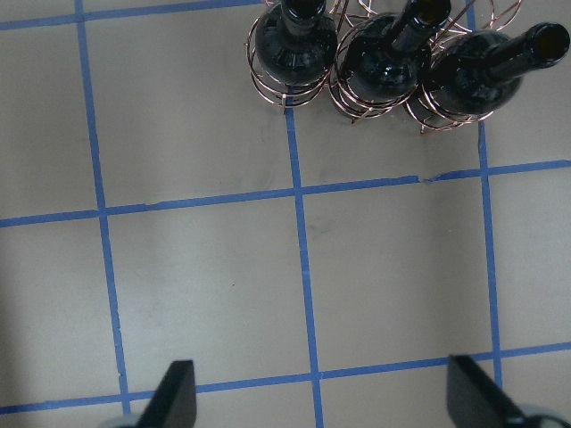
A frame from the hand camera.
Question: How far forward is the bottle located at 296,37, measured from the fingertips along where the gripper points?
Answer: 0.168 meters or so.

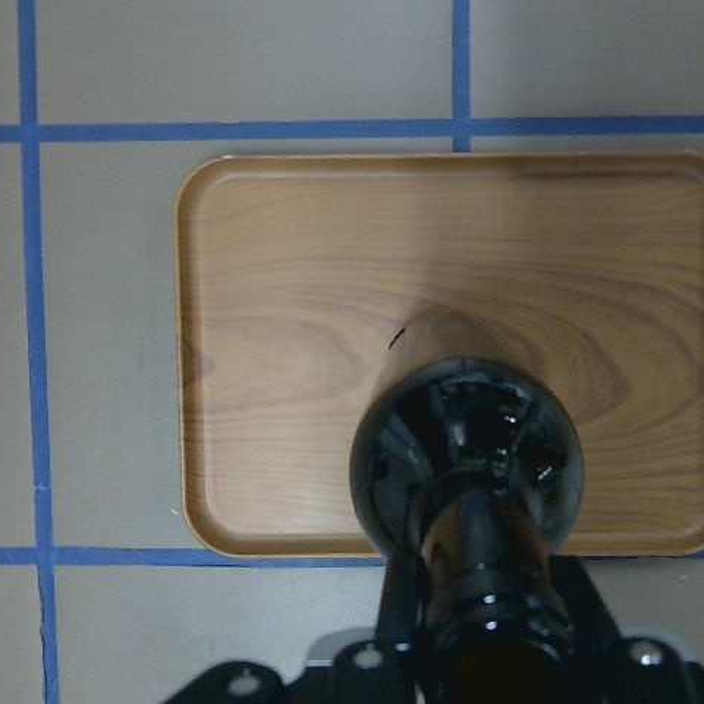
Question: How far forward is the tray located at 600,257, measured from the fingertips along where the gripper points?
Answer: 0.229 meters or so.

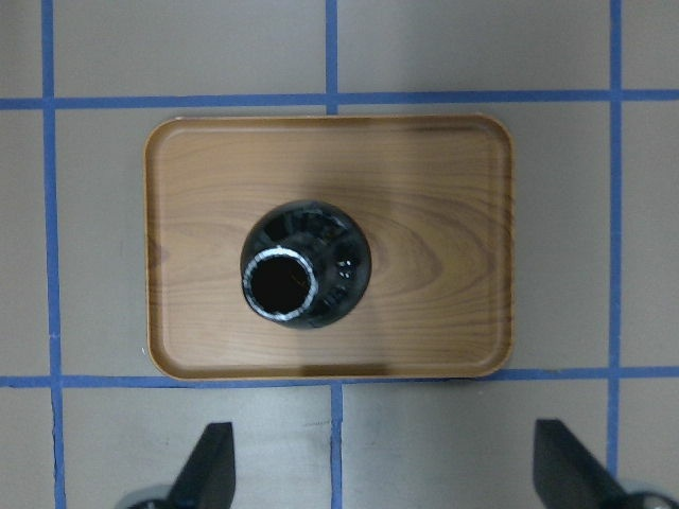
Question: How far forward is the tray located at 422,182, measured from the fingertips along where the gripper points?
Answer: 0.271 meters or so.

